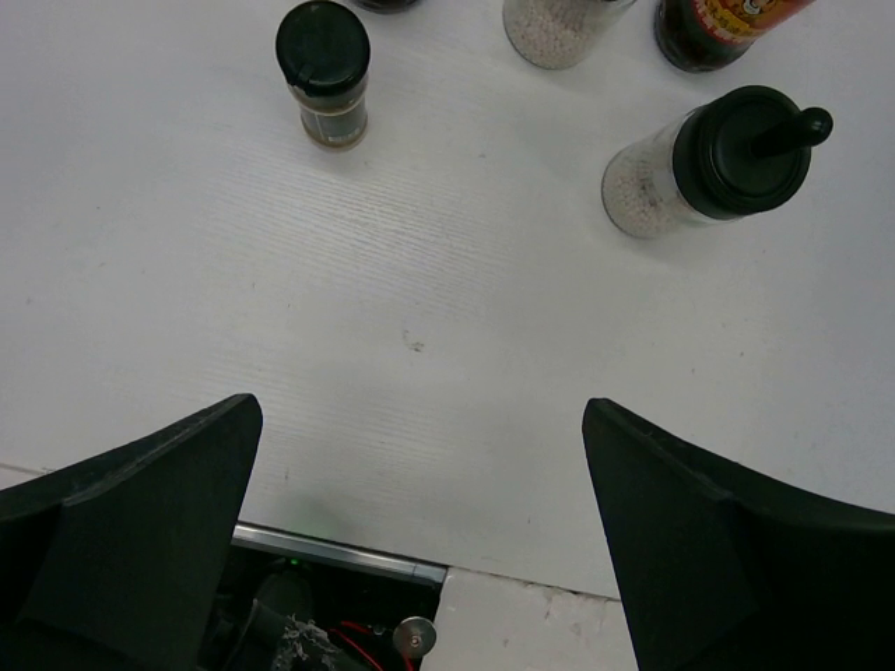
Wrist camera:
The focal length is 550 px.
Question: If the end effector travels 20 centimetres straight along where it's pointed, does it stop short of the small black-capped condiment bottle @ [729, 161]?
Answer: no

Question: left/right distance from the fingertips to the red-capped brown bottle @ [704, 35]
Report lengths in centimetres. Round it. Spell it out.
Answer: right: sixteen centimetres

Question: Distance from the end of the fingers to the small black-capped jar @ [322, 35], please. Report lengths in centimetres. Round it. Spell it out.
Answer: seventeen centimetres

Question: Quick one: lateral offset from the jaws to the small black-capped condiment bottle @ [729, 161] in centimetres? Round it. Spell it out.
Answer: right: fourteen centimetres

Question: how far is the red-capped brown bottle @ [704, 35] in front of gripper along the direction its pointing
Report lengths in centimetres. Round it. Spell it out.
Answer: twenty-seven centimetres

